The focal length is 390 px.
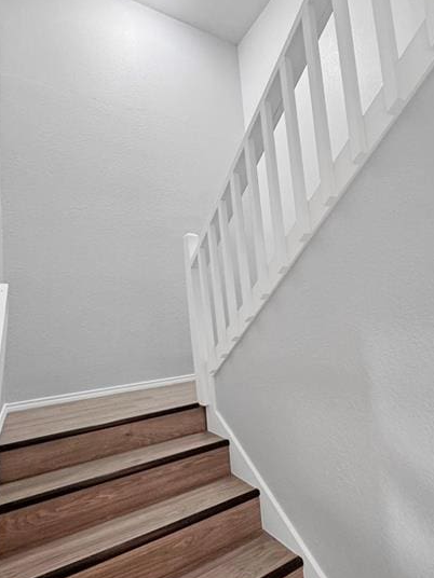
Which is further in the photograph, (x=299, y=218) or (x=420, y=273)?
(x=299, y=218)

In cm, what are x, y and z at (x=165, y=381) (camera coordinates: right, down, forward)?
(-38, 69, 289)

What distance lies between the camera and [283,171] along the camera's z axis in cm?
293

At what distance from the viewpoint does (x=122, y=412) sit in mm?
2018

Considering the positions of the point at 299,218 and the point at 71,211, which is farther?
the point at 71,211

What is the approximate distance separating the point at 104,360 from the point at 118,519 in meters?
1.33

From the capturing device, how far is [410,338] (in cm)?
107

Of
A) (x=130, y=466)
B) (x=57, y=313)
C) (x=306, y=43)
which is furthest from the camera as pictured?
(x=57, y=313)

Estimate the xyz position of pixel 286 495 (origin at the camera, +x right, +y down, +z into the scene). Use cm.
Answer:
(28, 84, 154)

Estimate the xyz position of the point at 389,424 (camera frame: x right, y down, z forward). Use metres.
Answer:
(0.52, 0.41, 1.14)

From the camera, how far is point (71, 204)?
2779 millimetres

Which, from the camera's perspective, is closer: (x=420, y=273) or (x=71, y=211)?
(x=420, y=273)

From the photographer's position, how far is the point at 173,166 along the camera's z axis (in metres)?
3.23

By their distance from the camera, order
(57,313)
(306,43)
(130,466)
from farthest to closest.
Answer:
(57,313) > (130,466) > (306,43)

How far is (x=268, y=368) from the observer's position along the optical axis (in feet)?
5.30

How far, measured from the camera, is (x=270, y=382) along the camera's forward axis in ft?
5.27

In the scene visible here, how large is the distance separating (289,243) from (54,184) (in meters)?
1.97

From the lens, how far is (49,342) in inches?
101

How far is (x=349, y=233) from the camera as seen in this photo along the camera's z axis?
1.21 meters

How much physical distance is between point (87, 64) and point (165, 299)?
1866 millimetres

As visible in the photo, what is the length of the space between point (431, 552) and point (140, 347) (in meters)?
2.17

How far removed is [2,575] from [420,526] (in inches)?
50.0

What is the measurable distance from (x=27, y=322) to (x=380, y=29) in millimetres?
2399
